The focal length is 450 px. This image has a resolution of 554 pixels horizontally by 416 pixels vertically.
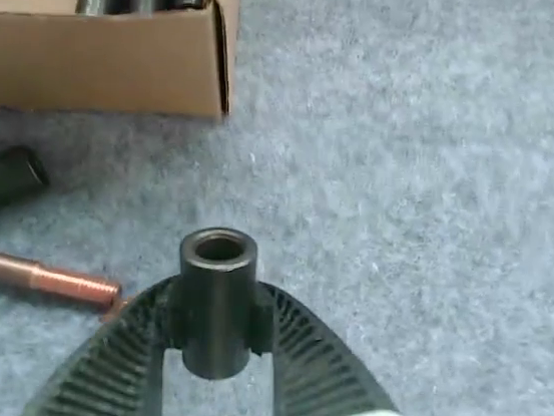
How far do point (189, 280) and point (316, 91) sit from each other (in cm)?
11.9

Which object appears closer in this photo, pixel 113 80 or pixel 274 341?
pixel 274 341

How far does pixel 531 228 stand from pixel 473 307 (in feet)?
0.130

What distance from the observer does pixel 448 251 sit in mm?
176

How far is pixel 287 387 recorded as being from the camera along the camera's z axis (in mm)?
87

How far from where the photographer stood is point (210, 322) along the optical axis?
106mm

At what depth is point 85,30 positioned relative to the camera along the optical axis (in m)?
0.133

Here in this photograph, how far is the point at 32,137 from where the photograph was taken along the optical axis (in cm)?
18.8

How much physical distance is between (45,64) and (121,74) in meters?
0.024

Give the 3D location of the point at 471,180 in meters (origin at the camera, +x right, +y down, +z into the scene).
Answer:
(0.079, -0.011, 0.185)

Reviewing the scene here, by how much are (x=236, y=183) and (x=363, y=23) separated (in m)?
0.095

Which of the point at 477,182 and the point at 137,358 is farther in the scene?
the point at 477,182

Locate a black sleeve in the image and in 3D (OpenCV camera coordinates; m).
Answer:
(217, 271), at (-0.013, 0.014, 0.101)

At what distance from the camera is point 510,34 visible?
204 mm

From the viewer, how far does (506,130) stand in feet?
0.621

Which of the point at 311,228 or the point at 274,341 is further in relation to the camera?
the point at 311,228

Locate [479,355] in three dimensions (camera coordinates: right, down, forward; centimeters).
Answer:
(7.3, 5.3, 16.3)

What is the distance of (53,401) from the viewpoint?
7.9 cm

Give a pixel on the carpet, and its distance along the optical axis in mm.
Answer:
(423, 168), 187 mm
